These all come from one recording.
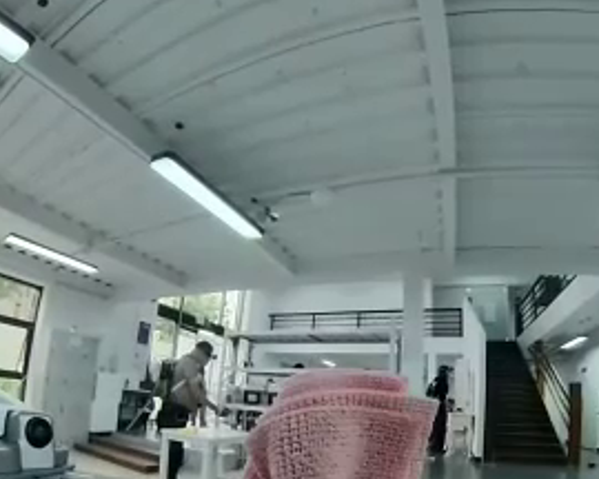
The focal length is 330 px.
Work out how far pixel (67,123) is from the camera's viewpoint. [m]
approximately 2.22 metres
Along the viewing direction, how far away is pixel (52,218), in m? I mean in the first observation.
approximately 3.31 metres
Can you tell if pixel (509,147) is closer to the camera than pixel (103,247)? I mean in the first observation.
yes
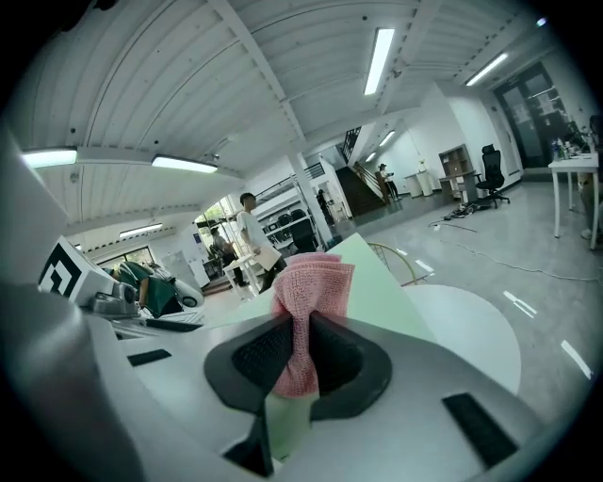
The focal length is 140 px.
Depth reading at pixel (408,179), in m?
approximately 3.63 metres
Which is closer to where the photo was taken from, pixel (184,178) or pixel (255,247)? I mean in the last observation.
pixel (255,247)
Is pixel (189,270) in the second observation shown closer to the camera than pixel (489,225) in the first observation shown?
no
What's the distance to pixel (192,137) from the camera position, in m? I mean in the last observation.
approximately 1.48 metres
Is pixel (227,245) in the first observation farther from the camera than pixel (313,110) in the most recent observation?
yes
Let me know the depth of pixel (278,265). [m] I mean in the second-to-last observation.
approximately 4.00 metres
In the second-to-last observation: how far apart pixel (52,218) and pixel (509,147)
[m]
approximately 4.24 metres
